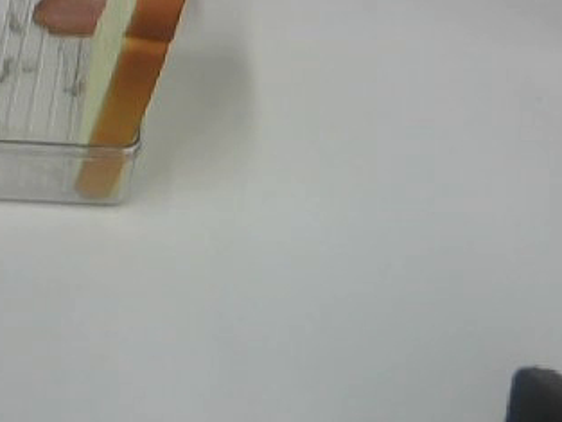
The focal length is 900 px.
The camera is separated from pixel [372, 399] by 394 mm.
Between pixel [175, 273] and pixel [27, 58], the nearer to the camera turns out to be pixel [175, 273].
In the real scene, pixel [27, 58] and pixel [365, 2] are separated by 207 mm, point to point.
Between pixel [365, 2] and pixel [105, 349], the nearer to the camera turns out to be pixel [105, 349].
The distance of pixel [92, 128] from pixel [372, 399] is about 171 mm.
Of pixel [352, 117] and pixel [92, 128], the more distant from the viewpoint is pixel [352, 117].
